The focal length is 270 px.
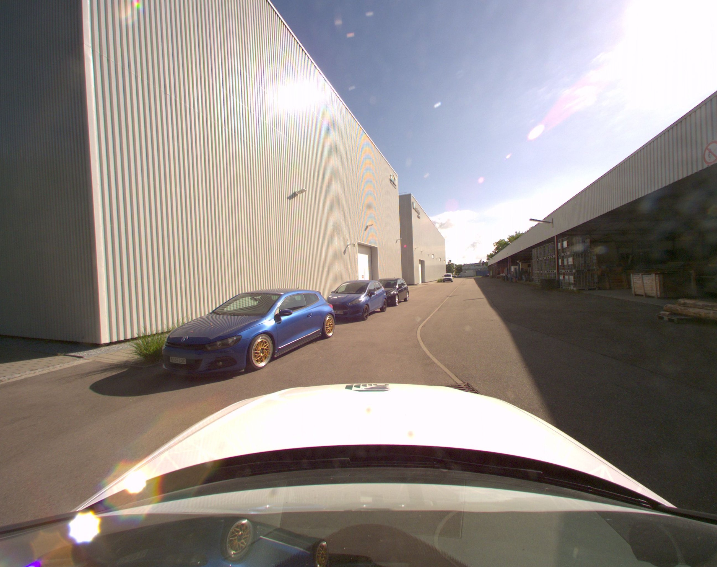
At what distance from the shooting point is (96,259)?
6500mm

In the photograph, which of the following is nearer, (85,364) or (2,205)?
(85,364)

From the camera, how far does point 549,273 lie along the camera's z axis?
2222 centimetres

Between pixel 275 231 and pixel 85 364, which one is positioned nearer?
pixel 85 364

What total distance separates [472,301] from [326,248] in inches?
360

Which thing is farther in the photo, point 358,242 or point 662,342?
point 358,242

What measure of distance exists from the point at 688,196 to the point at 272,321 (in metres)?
21.8

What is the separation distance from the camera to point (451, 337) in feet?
22.1

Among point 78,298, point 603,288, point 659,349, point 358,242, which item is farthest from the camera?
point 358,242

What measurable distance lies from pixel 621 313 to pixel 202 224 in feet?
44.4

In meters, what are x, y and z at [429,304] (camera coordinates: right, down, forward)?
(3.61, 1.25, 14.72)

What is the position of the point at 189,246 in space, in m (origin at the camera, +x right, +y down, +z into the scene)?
(-5.60, -1.12, 8.64)

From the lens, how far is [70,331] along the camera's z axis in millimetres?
7043

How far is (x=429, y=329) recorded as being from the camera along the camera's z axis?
8017 millimetres

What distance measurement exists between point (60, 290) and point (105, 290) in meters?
1.83

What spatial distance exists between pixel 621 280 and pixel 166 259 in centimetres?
2256

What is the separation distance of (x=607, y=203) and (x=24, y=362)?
66.2 ft

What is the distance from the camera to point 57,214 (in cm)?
716

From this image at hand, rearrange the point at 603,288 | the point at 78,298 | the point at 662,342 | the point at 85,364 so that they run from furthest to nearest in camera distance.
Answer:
the point at 603,288
the point at 78,298
the point at 85,364
the point at 662,342

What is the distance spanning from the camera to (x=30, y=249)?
305 inches

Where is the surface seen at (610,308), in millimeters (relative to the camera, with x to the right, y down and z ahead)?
(8442, 906, 9165)

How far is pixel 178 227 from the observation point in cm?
832

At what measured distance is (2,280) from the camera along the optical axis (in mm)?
8452
